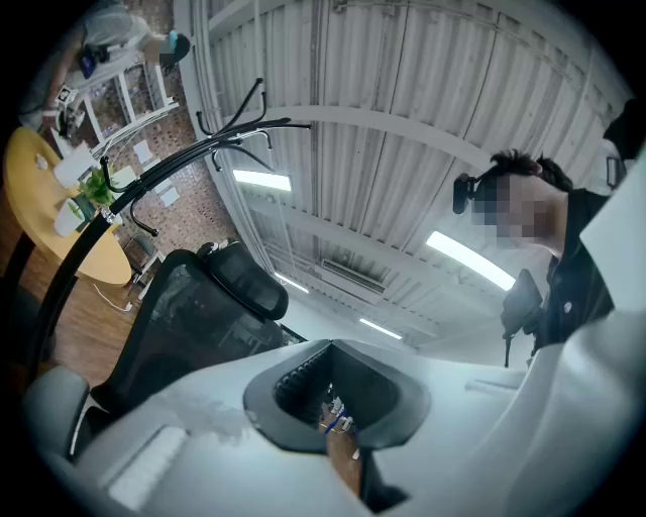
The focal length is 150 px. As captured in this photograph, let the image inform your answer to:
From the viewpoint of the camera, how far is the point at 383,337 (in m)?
3.688

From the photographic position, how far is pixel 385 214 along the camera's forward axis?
6.247 feet

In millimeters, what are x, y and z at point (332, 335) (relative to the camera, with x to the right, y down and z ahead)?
(138, 1999, 3812)

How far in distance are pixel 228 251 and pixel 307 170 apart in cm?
196.6

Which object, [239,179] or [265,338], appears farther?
[239,179]

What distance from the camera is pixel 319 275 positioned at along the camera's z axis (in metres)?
3.538

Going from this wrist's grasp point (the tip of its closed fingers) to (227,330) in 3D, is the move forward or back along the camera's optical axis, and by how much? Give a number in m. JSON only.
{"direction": "forward", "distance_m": 0.296}

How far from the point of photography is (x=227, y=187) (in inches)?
94.78

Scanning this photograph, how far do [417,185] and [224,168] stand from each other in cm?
296.2

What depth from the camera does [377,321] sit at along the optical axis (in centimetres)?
357.4

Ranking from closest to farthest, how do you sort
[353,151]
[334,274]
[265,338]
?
[265,338] < [353,151] < [334,274]

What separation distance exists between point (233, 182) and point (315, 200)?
60.72 inches

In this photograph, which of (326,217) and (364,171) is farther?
(326,217)

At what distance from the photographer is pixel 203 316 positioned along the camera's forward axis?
0.353 m

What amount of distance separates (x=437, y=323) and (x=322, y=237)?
3.213m

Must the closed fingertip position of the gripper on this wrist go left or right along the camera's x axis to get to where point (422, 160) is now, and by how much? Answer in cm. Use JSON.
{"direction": "right", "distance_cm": 95.3}

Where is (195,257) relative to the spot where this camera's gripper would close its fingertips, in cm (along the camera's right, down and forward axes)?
(-38.9, -6.2, 24.6)

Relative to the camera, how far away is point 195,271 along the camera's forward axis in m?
0.352

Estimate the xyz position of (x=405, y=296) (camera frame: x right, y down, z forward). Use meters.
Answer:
(1.560, 0.708, 2.810)

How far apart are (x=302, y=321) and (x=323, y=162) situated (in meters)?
3.812

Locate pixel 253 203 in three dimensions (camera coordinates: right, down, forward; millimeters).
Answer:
(-1457, -1145, 2728)

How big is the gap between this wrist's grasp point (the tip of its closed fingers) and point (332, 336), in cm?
418.2

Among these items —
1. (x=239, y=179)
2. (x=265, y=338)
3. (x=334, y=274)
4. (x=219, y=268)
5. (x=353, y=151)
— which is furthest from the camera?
(x=334, y=274)

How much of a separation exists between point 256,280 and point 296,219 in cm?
219.9

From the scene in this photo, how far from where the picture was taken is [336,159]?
1650mm

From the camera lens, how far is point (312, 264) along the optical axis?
332.7cm

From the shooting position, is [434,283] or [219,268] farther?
[434,283]
